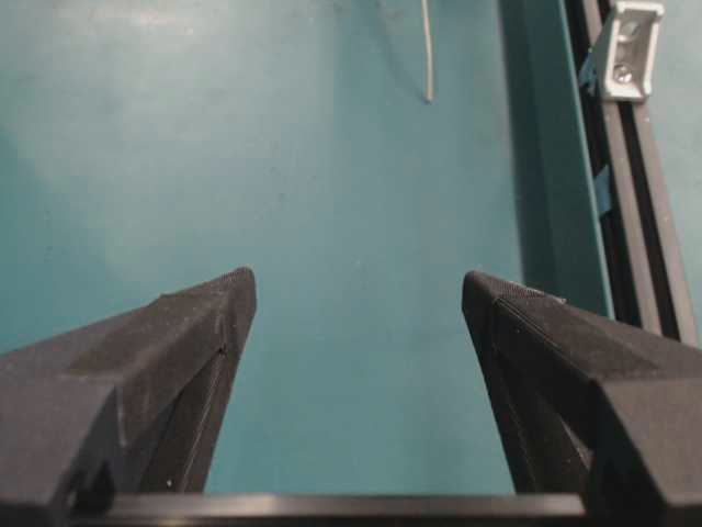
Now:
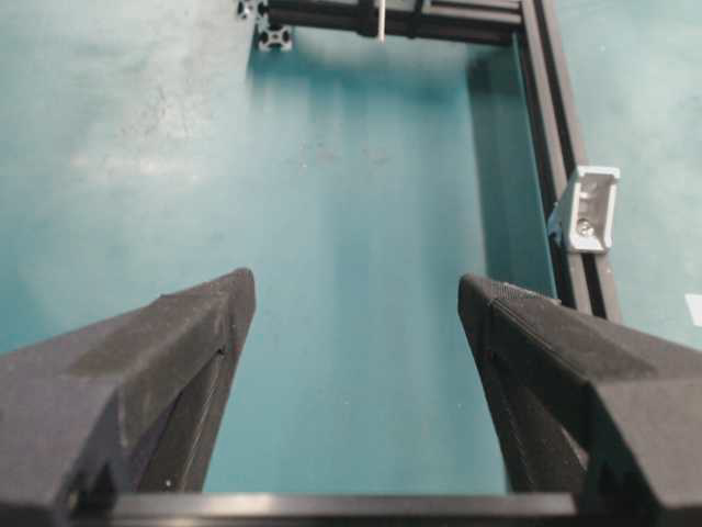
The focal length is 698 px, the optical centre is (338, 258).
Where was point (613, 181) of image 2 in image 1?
[656, 19]
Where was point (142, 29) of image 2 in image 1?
out of view
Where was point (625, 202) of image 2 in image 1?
[662, 58]
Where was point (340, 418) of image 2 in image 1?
[350, 281]
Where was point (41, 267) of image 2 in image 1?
[22, 124]
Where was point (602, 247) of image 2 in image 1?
[641, 94]
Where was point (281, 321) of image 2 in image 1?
[285, 180]
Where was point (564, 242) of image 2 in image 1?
[598, 89]
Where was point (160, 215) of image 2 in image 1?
[152, 70]
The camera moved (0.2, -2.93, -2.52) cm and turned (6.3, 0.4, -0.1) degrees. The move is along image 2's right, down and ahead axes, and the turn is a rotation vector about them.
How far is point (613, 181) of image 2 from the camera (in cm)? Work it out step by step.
In image 1: (656, 19)
Lens distortion: small
Corrected for the turn = (656, 19) rotated by (-6.3, -0.4, 0.1) degrees = (641, 103)
Disparity in y = 103 - 181 = -78 px
Pixels from centre = 103 - 258 = -155 px
Depth = (focal length · move down - pixels from centre · move ahead) / disparity = (698 · (-2.93) - (-155) · (-2.52)) / (-78) = (-2045.14 - 390.6) / (-78) = -2435.74 / (-78) = 31.2 cm
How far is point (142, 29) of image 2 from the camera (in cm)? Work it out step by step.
In image 1: out of view, so can't triangulate
Depth ≈ 43.5 cm
